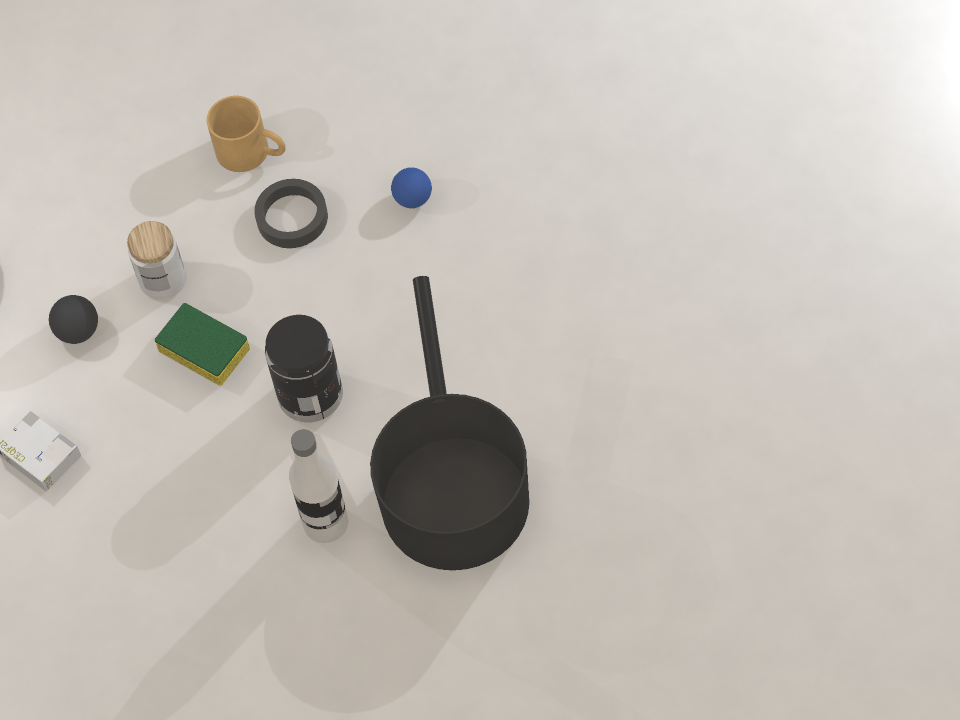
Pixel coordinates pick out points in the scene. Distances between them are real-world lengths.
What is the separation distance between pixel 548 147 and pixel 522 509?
0.596 m

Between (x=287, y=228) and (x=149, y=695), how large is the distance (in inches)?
27.96

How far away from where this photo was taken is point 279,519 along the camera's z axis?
3.431 meters

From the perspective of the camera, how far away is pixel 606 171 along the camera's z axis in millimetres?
3664

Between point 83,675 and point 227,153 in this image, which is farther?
point 227,153

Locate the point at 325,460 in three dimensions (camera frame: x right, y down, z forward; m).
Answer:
(-0.194, 0.126, 3.283)

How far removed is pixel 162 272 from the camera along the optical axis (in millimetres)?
3549

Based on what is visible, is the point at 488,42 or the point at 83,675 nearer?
the point at 83,675

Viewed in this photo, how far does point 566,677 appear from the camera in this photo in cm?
329.4

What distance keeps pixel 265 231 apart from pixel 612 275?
48.4 cm

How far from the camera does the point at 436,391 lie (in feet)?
11.079

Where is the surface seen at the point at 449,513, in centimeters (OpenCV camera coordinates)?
(-4.0, 20.0, 341.4)

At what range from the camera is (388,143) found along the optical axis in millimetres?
3713

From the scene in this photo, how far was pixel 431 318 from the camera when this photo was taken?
3.412m

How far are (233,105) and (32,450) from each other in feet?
1.902

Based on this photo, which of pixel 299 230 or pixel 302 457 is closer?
pixel 302 457

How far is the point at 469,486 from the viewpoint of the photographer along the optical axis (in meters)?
3.431
